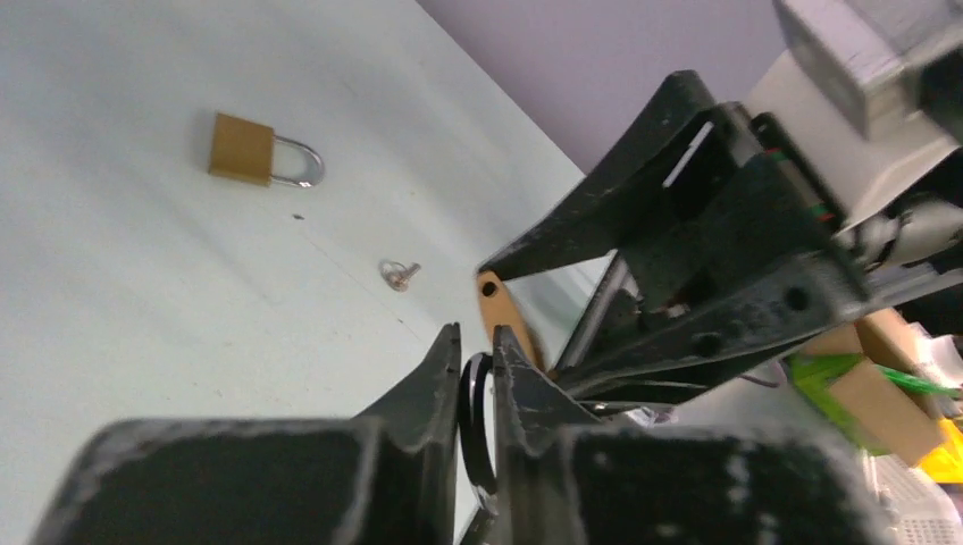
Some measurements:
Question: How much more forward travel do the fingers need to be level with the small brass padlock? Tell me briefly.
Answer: Roughly 28.5 centimetres.

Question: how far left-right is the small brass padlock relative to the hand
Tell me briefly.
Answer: It's 21.5 centimetres to the left.

